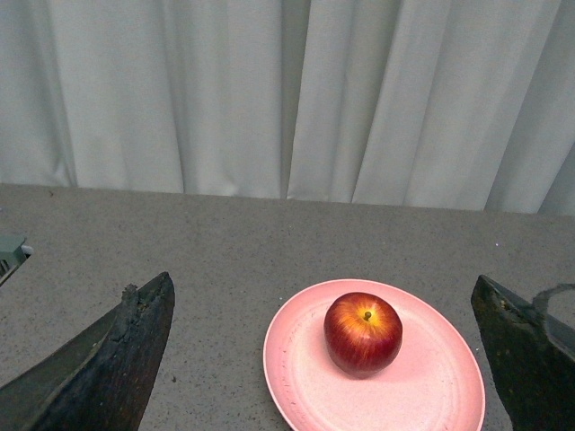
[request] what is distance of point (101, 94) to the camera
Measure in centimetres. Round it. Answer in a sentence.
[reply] The range from the camera to point (101, 94) is 59 centimetres.
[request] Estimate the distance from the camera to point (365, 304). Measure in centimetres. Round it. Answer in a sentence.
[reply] The photo places point (365, 304) at a depth of 37 centimetres.
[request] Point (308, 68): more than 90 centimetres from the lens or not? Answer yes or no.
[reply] no
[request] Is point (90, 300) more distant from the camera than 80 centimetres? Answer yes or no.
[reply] no
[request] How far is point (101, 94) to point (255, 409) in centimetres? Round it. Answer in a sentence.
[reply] The distance separating point (101, 94) and point (255, 409) is roughly 54 centimetres.
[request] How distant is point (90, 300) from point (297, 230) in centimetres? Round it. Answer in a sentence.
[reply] The actual distance between point (297, 230) and point (90, 300) is close to 33 centimetres.
